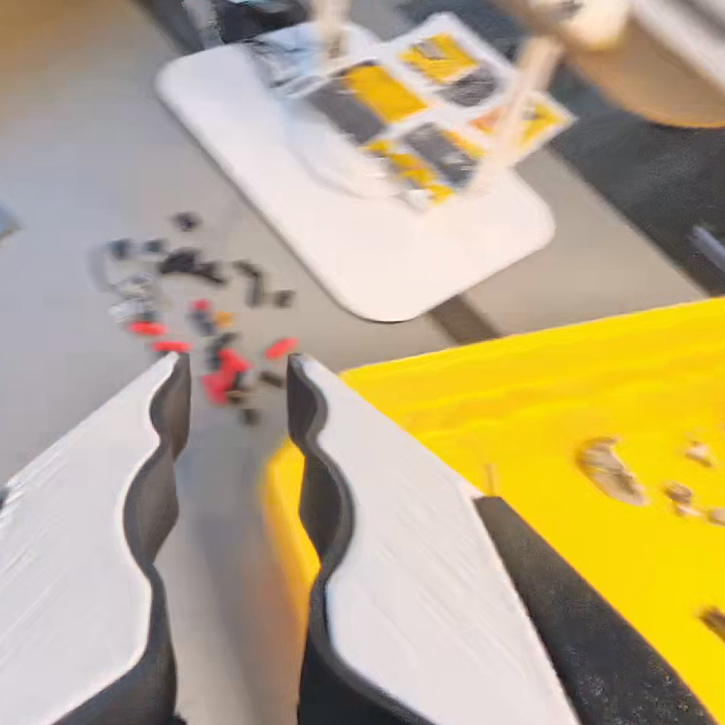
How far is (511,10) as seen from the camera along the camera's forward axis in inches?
11.08

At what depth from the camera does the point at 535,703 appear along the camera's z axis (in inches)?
2.69

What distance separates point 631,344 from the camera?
28.3cm

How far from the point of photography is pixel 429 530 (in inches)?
3.53

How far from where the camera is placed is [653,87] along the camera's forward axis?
0.868ft

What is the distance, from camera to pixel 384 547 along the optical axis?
0.281ft

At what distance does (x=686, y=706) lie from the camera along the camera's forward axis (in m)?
0.071

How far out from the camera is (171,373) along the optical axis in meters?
0.123
